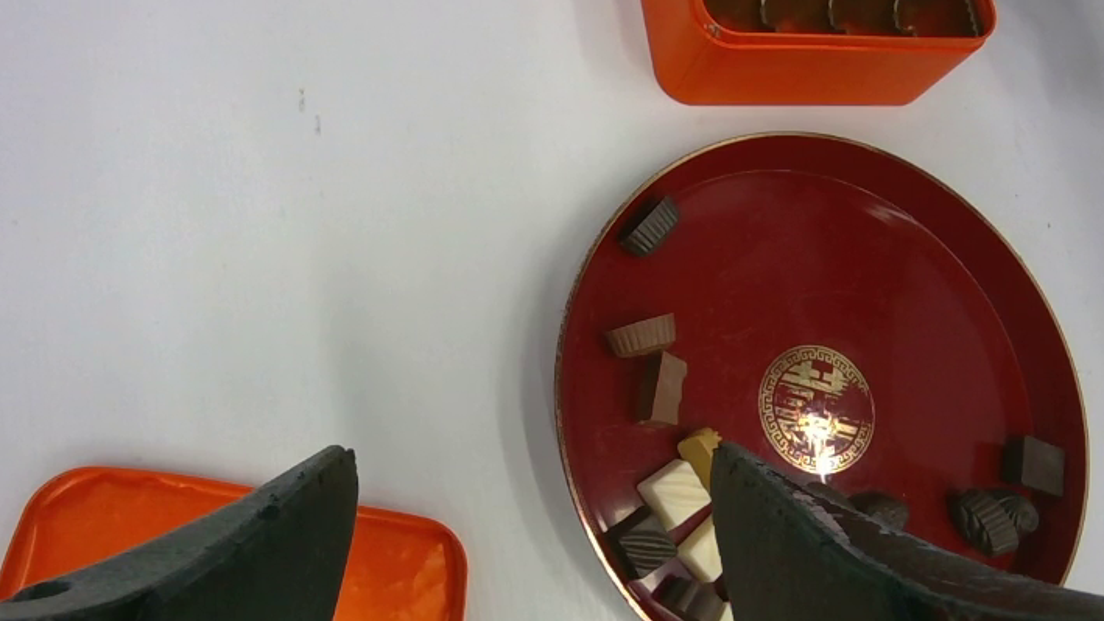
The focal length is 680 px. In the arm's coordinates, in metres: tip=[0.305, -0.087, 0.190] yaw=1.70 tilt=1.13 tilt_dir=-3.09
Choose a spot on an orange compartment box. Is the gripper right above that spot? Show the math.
Orange compartment box: pixel (720, 66)
Going straight down, the gripper lands at: (469, 497)
Offset right in the picture: about 0.126 m
Offset up in the picture: about 0.224 m
Picture right, in the arm's axes = (cos(yaw), sin(yaw)) = (cos(1.70), sin(1.70)) = (-0.129, 0.992)
Picture up, in the arm's axes = (-sin(yaw), cos(yaw)) = (-0.992, -0.129)
Move = offset right * picture right + offset up * picture up = 0.126 * (-0.129, 0.992) + 0.224 * (-0.992, -0.129) = (-0.238, 0.096) m
Goal = tip + move = (0.305, -0.087) + (-0.238, 0.096) = (0.067, 0.009) m
Length of the move = sqrt((-0.238)^2 + 0.096^2) = 0.257 m
Lined up (within 0.02 m)? 0.257 >= 0.02, so no
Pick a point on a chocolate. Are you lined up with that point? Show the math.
Chocolate: pixel (1031, 458)
Going straight down, the gripper lands at: (469, 497)
Offset right in the picture: about 0.304 m
Offset up in the picture: about 0.021 m
Picture right, in the arm's axes = (cos(yaw), sin(yaw)) = (cos(1.70), sin(1.70)) = (-0.129, 0.992)
Picture up, in the arm's axes = (-sin(yaw), cos(yaw)) = (-0.992, -0.129)
Move = offset right * picture right + offset up * picture up = 0.304 * (-0.129, 0.992) + 0.021 * (-0.992, -0.129) = (-0.060, 0.299) m
Goal = tip + move = (0.305, -0.087) + (-0.060, 0.299) = (0.245, 0.212) m
Length of the move = sqrt((-0.060)^2 + 0.299^2) = 0.305 m
Lined up (within 0.02 m)? 0.305 >= 0.02, so no
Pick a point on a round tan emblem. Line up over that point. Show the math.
Round tan emblem: pixel (816, 400)
Going straight down, the gripper lands at: (469, 497)
Offset right in the picture: about 0.186 m
Offset up in the picture: about 0.051 m
Picture right, in the arm's axes = (cos(yaw), sin(yaw)) = (cos(1.70), sin(1.70)) = (-0.129, 0.992)
Picture up, in the arm's axes = (-sin(yaw), cos(yaw)) = (-0.992, -0.129)
Move = offset right * picture right + offset up * picture up = 0.186 * (-0.129, 0.992) + 0.051 * (-0.992, -0.129) = (-0.075, 0.178) m
Goal = tip + move = (0.305, -0.087) + (-0.075, 0.178) = (0.230, 0.091) m
Length of the move = sqrt((-0.075)^2 + 0.178^2) = 0.193 m
Already lined up (within 0.02 m)? 0.193 >= 0.02, so no
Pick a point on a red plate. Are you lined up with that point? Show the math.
Red plate: pixel (829, 266)
Going straight down, the gripper lands at: (469, 497)
Offset right in the picture: about 0.202 m
Offset up in the picture: about 0.130 m
Picture right, in the arm's axes = (cos(yaw), sin(yaw)) = (cos(1.70), sin(1.70)) = (-0.129, 0.992)
Picture up, in the arm's axes = (-sin(yaw), cos(yaw)) = (-0.992, -0.129)
Move = offset right * picture right + offset up * picture up = 0.202 * (-0.129, 0.992) + 0.130 * (-0.992, -0.129) = (-0.155, 0.184) m
Goal = tip + move = (0.305, -0.087) + (-0.155, 0.184) = (0.150, 0.097) m
Length of the move = sqrt((-0.155)^2 + 0.184^2) = 0.241 m
Lined up (within 0.02 m)? 0.241 >= 0.02, so no
